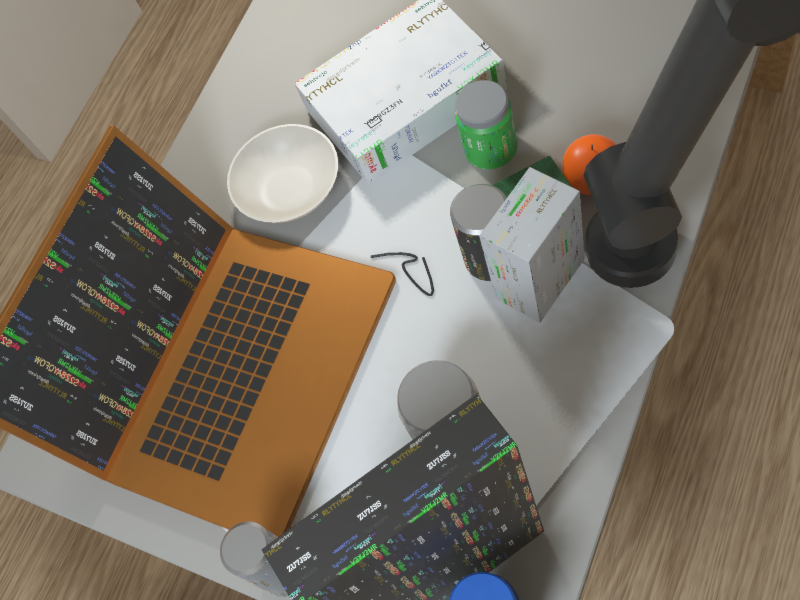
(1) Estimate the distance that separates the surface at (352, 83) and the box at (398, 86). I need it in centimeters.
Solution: Around 6.3 cm.
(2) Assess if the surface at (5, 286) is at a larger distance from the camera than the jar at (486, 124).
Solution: Yes.
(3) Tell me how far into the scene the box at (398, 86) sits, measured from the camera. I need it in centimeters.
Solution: Around 126.6 cm.
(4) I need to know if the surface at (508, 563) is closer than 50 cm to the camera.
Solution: No.
